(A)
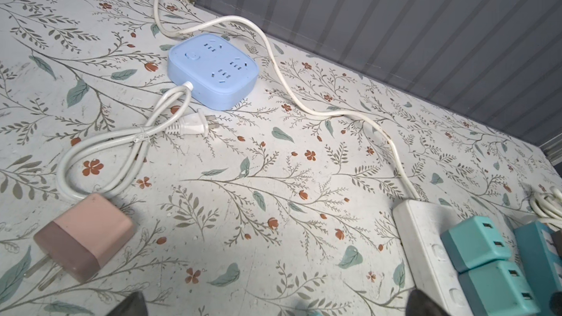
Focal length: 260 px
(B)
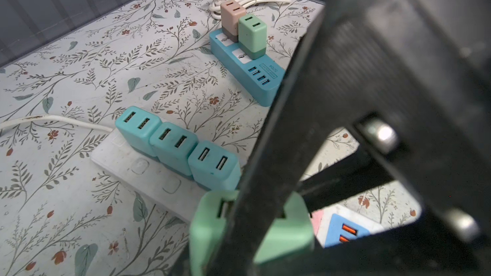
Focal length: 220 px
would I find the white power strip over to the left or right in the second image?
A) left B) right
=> A
